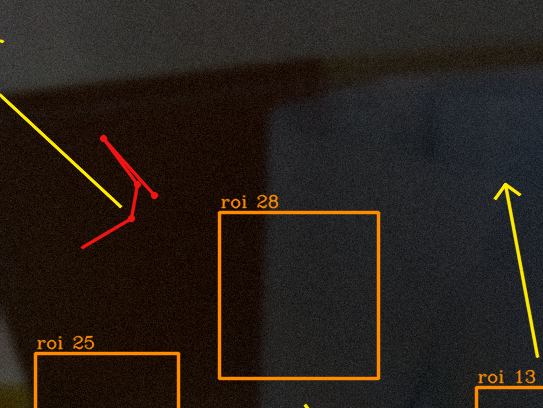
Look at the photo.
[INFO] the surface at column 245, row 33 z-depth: 0.10 metres.
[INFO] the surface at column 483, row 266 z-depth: 0.09 metres.
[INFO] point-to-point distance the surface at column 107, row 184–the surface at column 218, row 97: 0.02 metres.
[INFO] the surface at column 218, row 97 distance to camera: 0.08 metres.
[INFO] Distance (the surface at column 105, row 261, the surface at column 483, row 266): 0.06 metres.
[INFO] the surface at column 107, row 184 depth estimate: 0.08 metres.
